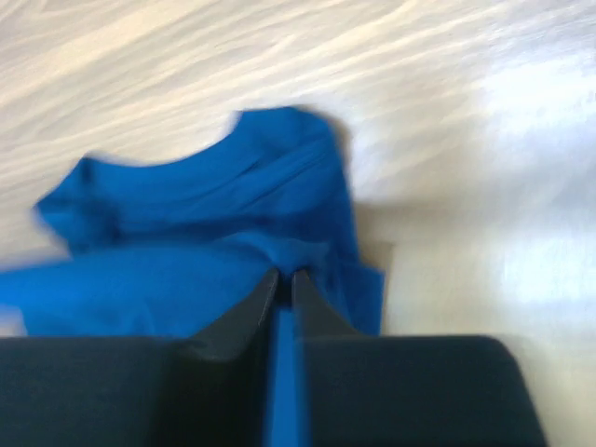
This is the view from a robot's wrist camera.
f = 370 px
### Quick one: the spot at [530, 169] nearer the lens than the spot at [189, 209]?
[a] Yes
[b] No
a

### Which sits further from the lens, the spot at [498, 26] or the spot at [128, 122]?
[a] the spot at [128, 122]
[b] the spot at [498, 26]
a

### distance from camera to the spot at [128, 102]?
[a] 45.2 cm
[b] 23.5 cm
[c] 86.9 cm
[d] 12.2 cm
b

### Hey, which is nearer the camera, the spot at [370, 208] or the spot at [16, 184]?
[a] the spot at [16, 184]
[b] the spot at [370, 208]
b

